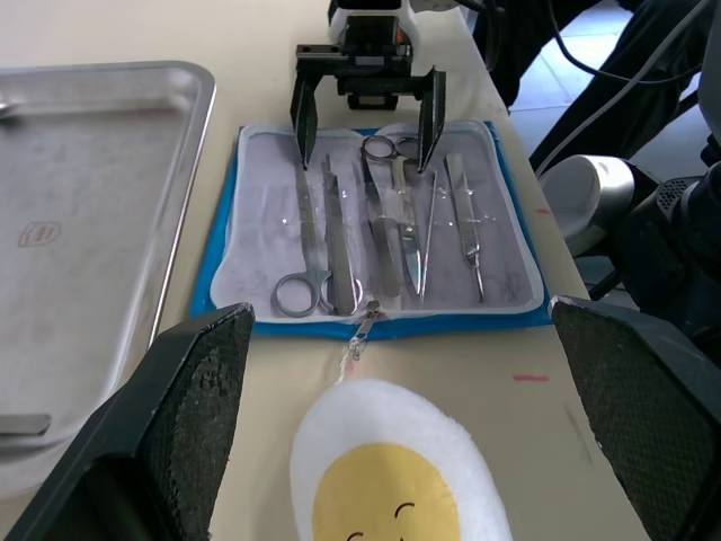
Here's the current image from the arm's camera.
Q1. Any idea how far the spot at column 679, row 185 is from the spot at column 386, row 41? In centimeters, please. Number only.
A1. 26.4

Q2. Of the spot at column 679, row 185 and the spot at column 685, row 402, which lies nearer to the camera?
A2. spot at column 685, row 402

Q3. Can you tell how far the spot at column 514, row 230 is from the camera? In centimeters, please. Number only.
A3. 25.4

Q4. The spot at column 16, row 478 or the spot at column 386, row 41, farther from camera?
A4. spot at column 386, row 41

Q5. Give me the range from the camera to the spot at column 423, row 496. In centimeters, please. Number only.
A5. 13.5

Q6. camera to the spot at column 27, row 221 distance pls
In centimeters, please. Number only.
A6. 28.5

